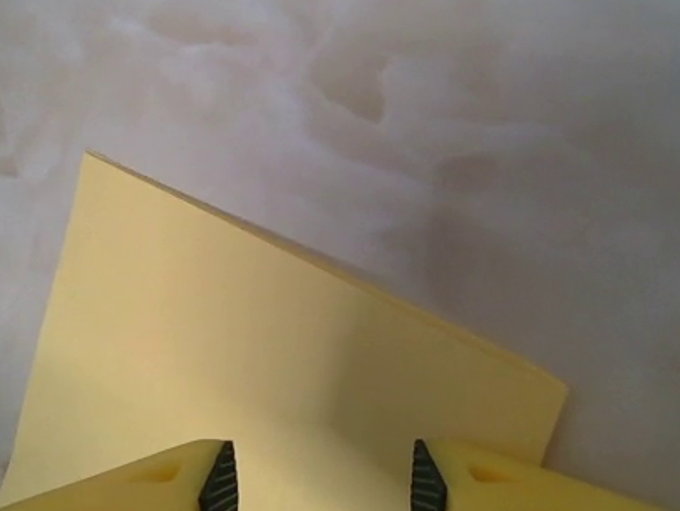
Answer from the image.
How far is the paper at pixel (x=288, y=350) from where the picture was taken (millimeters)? 108 mm
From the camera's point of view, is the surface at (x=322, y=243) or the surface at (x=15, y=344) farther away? The surface at (x=15, y=344)
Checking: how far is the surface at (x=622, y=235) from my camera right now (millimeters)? 82 mm
